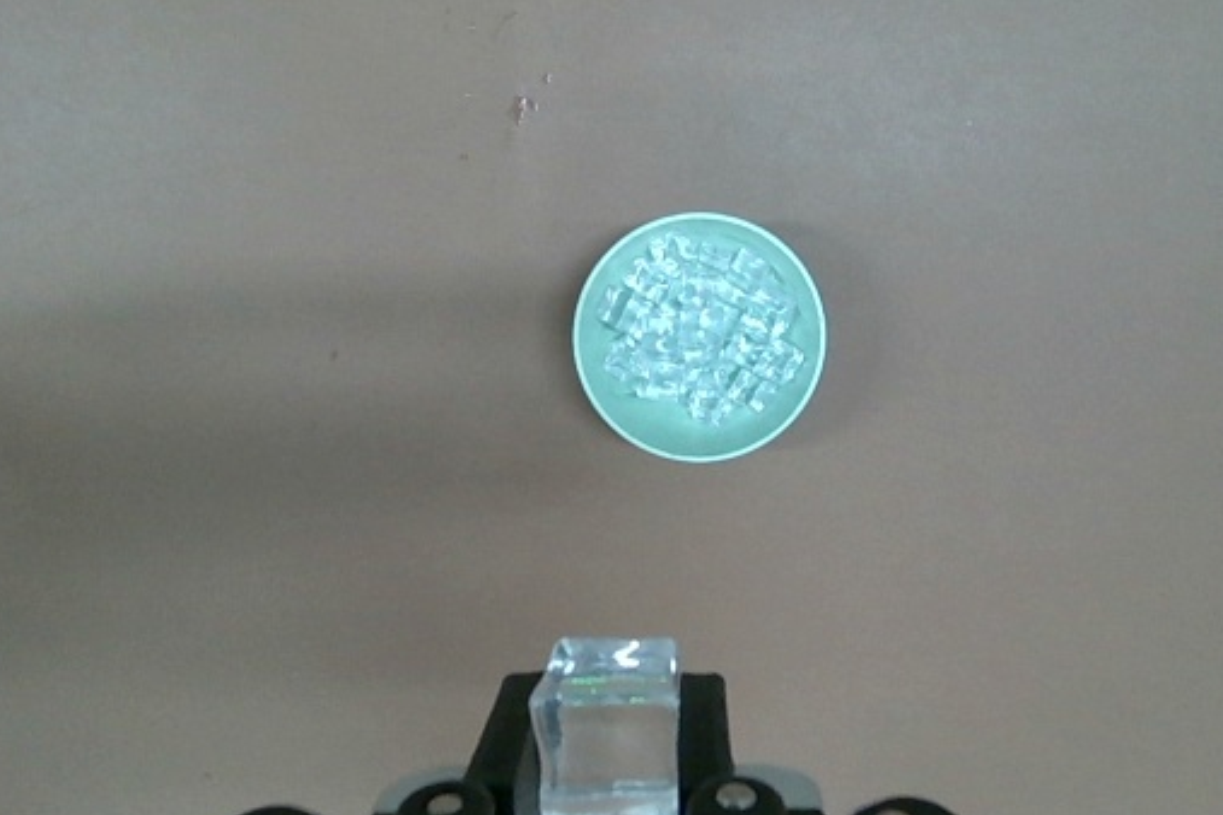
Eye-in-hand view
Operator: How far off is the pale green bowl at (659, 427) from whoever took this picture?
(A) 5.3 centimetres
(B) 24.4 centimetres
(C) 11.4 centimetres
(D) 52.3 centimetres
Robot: D
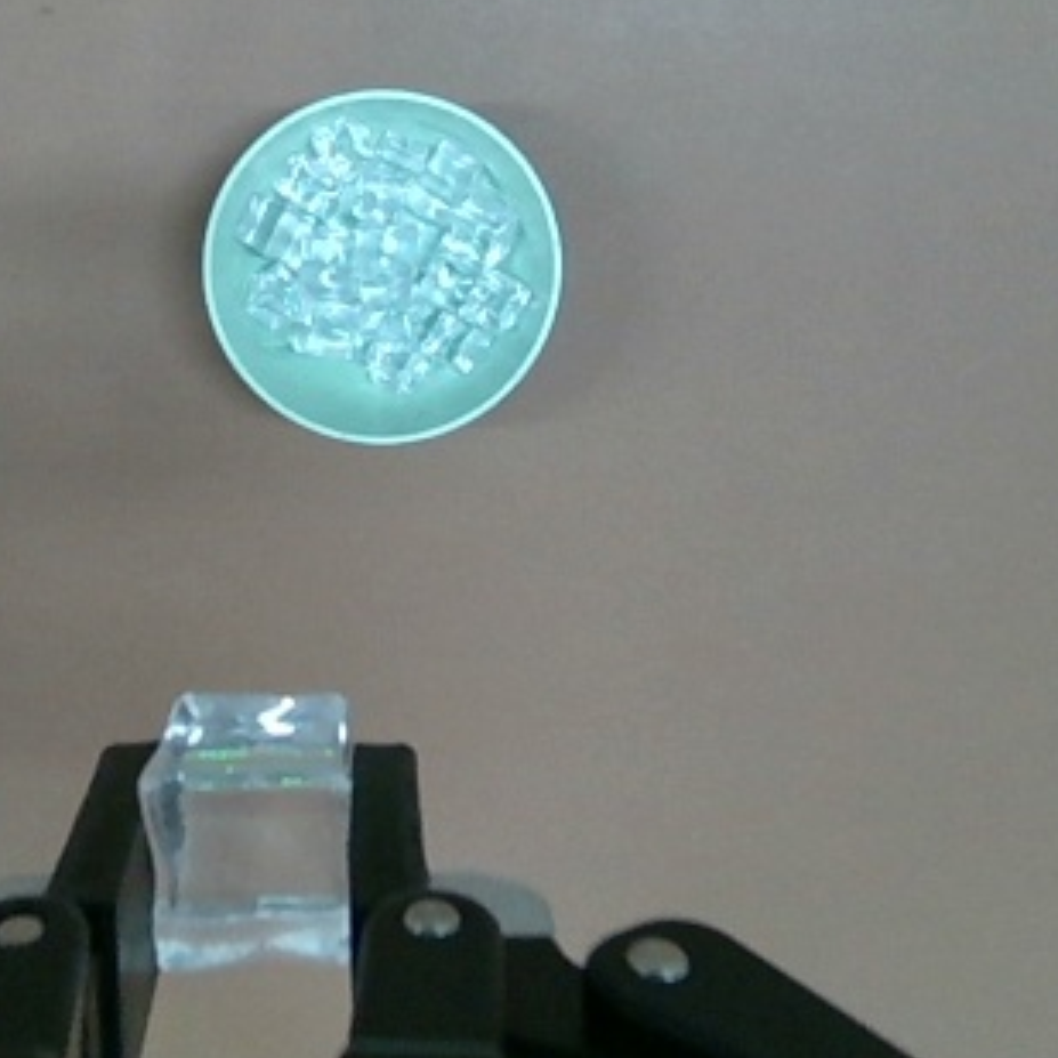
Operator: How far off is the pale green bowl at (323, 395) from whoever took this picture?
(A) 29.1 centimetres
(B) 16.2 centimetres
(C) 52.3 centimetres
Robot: C
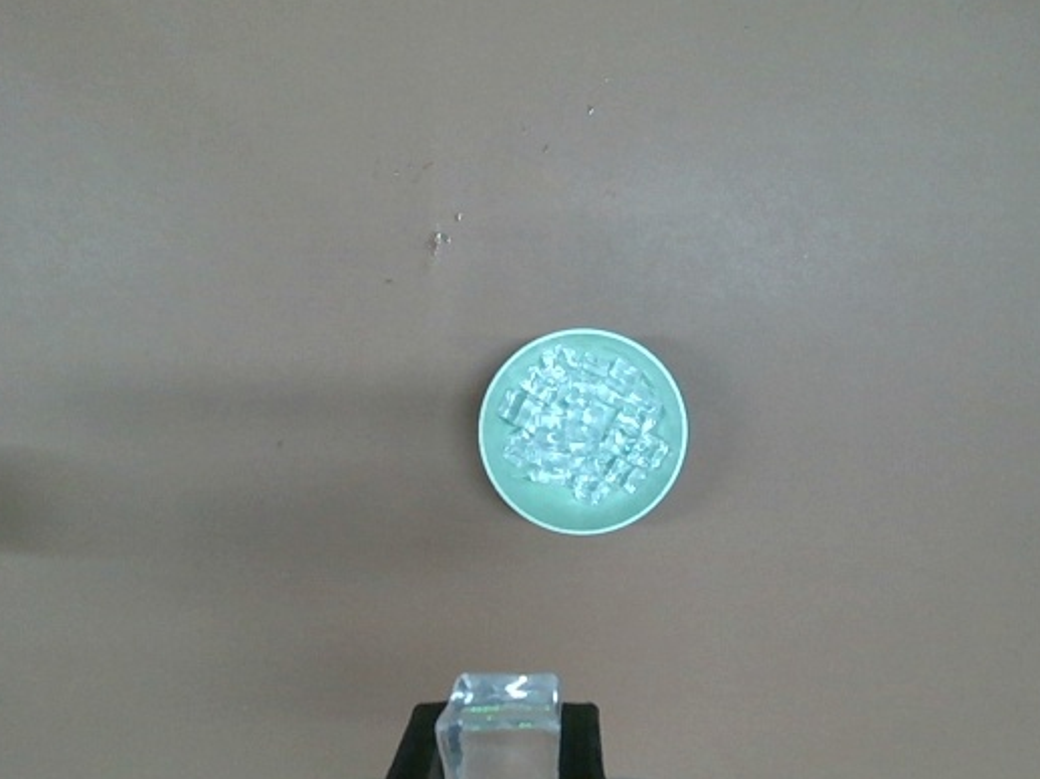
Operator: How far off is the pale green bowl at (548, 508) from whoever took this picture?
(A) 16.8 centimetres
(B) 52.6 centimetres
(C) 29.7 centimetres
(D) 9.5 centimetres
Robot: B
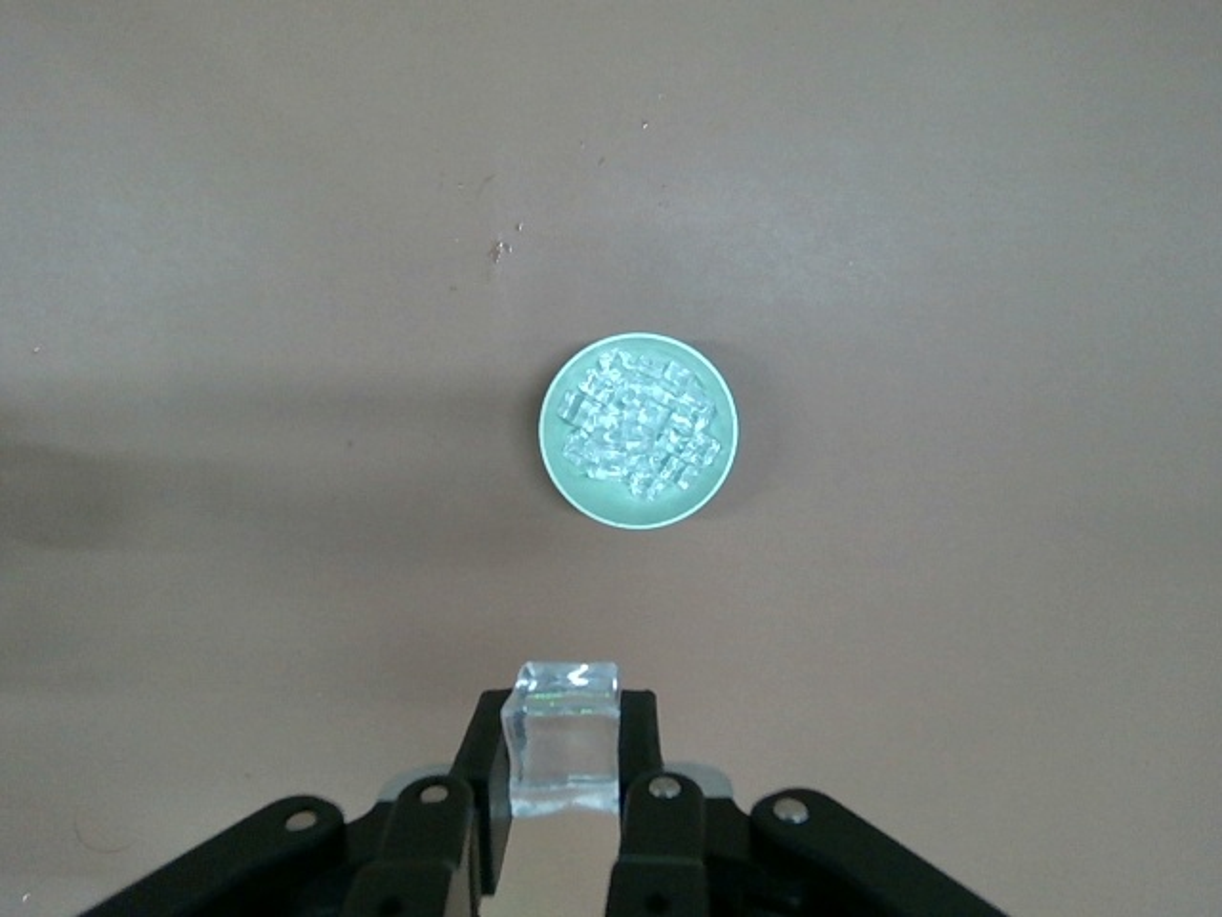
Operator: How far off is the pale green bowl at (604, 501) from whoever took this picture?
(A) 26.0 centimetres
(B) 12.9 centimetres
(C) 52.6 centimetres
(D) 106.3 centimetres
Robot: C
